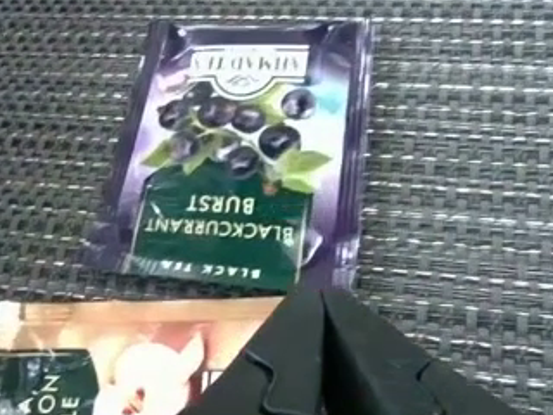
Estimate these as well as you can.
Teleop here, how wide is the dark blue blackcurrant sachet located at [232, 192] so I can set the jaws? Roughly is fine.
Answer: 6 centimeters
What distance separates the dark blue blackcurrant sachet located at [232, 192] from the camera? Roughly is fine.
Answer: 14 centimeters
